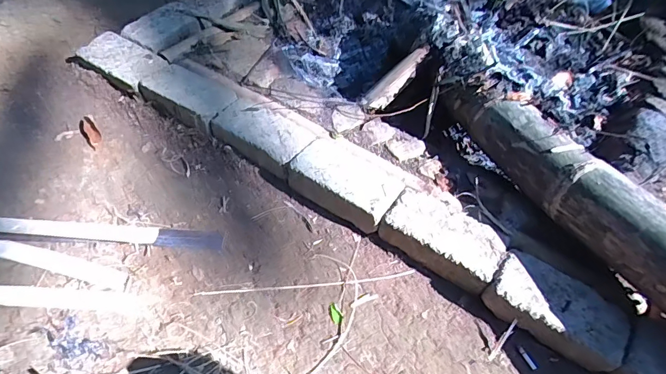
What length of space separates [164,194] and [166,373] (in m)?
0.35

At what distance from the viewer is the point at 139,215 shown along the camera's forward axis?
792 mm

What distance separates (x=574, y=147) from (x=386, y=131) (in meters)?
0.36

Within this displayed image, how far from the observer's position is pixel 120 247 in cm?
74.3

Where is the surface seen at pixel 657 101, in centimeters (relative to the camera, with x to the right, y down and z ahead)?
(79.9, -21.1, 101.7)

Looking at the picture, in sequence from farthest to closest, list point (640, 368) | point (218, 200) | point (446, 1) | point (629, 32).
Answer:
point (629, 32)
point (446, 1)
point (218, 200)
point (640, 368)

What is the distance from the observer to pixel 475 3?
1286 mm

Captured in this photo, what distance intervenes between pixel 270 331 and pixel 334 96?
59.2 centimetres

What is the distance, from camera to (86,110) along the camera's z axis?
943 mm

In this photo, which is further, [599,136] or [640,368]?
[599,136]

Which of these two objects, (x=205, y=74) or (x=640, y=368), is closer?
(x=640, y=368)

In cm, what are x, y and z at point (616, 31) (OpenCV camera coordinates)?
(83.6, -45.7, 121.9)

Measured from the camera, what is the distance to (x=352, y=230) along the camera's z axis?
0.80 metres

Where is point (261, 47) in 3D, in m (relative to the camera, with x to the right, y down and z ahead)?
(-0.186, -0.361, 1.071)

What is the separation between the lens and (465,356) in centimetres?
66.3

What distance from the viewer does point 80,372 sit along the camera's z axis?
0.60 metres

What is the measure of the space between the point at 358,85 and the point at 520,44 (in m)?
0.46

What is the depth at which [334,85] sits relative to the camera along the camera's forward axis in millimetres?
1138

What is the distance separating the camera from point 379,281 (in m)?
0.74

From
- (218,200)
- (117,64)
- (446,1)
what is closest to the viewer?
(218,200)

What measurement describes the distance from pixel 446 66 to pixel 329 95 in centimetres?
28.4

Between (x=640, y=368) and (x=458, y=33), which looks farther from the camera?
(x=458, y=33)

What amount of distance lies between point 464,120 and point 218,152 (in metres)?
0.53
